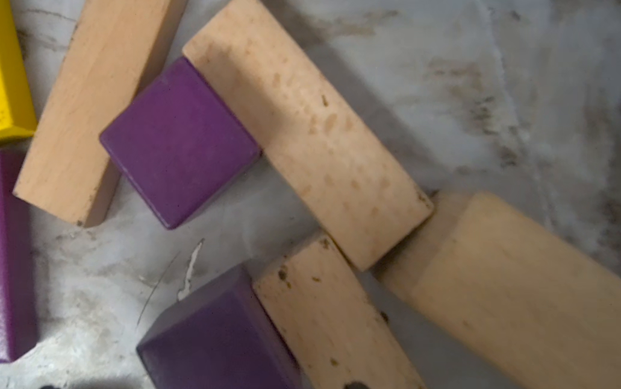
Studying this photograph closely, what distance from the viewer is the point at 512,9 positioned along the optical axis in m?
0.13

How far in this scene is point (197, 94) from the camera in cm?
9.4

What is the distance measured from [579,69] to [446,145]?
0.04m

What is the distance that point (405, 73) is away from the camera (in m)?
0.13

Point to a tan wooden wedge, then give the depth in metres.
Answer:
(334,336), 0.113 metres

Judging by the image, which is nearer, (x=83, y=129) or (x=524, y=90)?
(x=83, y=129)

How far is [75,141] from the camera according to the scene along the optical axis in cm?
10.3

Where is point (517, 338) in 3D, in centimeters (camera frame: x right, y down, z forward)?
(4.2, 2.9, 10.4)

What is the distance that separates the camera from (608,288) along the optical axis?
106 mm

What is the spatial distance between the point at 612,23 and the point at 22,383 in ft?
0.67

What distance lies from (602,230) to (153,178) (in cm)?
12.3

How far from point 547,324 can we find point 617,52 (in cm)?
7.7

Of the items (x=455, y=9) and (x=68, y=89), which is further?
(x=455, y=9)

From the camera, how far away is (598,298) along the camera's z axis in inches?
4.16

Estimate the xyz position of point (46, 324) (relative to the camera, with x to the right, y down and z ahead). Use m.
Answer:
(-0.086, 0.040, 0.117)

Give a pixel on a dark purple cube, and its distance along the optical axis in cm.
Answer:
(219, 367), 9.7 cm

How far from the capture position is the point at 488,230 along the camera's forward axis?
103mm

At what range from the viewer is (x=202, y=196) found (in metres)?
0.10

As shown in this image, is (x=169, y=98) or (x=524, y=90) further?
(x=524, y=90)
